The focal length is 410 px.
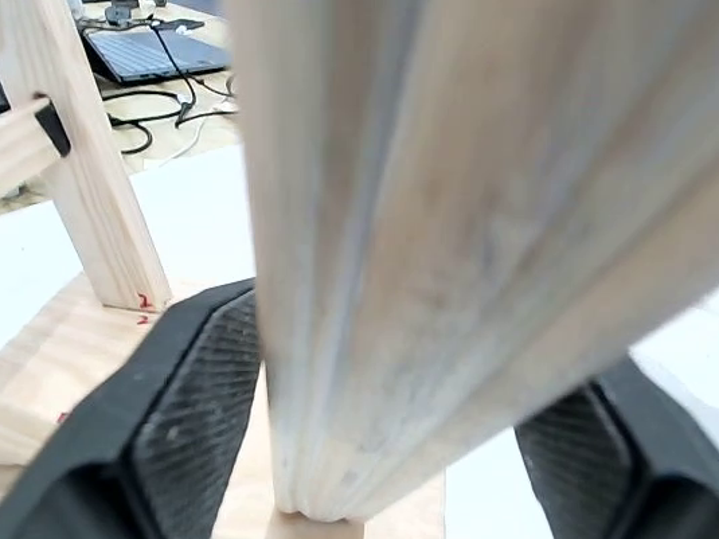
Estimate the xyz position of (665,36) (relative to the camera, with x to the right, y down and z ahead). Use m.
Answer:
(0.025, -0.019, 0.032)

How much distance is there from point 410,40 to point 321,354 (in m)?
0.046

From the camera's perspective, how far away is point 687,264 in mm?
42

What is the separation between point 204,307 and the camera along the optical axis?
71 mm

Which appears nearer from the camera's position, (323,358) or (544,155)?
(544,155)

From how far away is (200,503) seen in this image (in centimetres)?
6.6

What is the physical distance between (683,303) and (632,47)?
3.0 cm

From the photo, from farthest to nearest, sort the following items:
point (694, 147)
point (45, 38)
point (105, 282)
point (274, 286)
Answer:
point (105, 282) → point (45, 38) → point (274, 286) → point (694, 147)

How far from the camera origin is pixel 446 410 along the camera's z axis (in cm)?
6.6

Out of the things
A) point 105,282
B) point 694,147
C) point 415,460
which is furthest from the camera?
point 105,282

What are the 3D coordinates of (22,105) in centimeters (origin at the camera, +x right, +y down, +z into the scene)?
(-13.7, -6.7, 17.4)

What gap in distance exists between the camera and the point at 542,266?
4.5cm

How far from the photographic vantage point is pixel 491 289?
0.048m

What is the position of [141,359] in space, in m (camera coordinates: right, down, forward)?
(-0.032, 0.013, 0.062)

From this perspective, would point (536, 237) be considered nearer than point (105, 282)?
Yes

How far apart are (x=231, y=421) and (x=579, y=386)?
0.058 metres

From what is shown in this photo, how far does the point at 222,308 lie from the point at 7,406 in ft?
0.478

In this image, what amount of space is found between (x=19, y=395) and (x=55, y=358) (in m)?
0.023

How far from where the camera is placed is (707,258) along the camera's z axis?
41 mm

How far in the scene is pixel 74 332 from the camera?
242mm

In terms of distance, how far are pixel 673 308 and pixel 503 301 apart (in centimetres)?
2.0

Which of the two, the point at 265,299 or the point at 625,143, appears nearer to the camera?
the point at 625,143

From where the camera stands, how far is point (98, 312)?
0.252m
